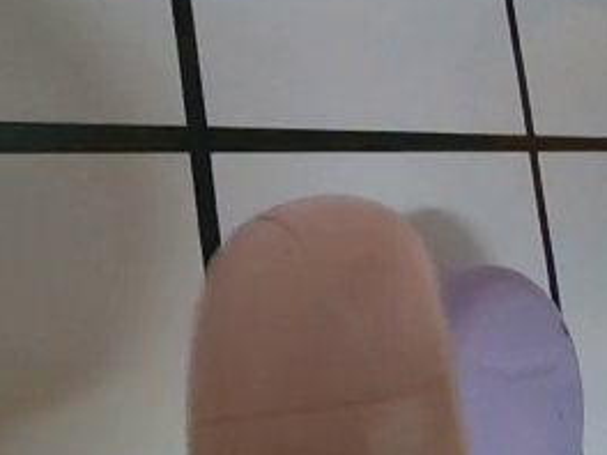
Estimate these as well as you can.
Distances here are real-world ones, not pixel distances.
Between point (95, 76) and point (394, 129), the distance is 6.5cm.
The range from the camera to point (408, 382) is 6.6cm.
Seen from the camera, point (394, 129) lies at a depth of 17.1cm.
Seen from the camera, point (242, 136) lies at a depth of 14.2cm.
Seen from the camera, point (589, 122) lies further off than point (313, 191) by about 8.0cm.
The segment joining point (408, 382) and point (559, 210) has a length of 15.8cm.
In the real scene, point (589, 122) and point (313, 191) are separated by 11.0cm, point to point.
